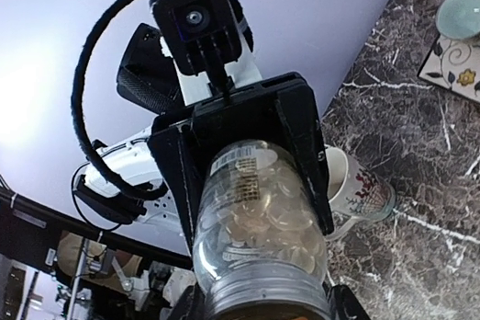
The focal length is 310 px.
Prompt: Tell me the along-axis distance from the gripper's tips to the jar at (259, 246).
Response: 0.8 cm from the fingertips.

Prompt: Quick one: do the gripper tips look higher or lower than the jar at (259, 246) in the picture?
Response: The gripper tips are lower in the picture.

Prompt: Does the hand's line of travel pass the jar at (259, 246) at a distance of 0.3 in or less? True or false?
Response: False

